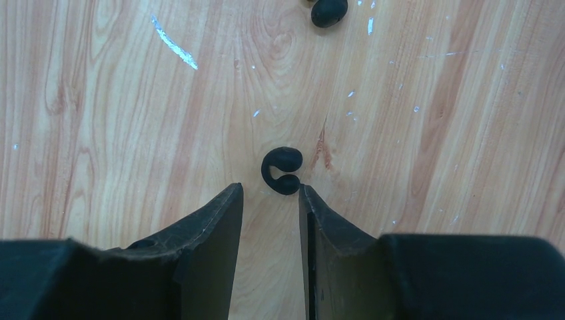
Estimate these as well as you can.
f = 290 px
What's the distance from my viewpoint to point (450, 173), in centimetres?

About 17.4 centimetres.

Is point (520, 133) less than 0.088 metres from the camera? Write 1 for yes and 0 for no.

0

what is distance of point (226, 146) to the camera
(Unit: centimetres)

About 16.1 centimetres.

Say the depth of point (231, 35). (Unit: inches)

About 6.0 inches.

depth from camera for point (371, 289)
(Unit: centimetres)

About 4.0 centimetres.

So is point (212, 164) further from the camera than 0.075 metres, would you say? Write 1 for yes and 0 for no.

1

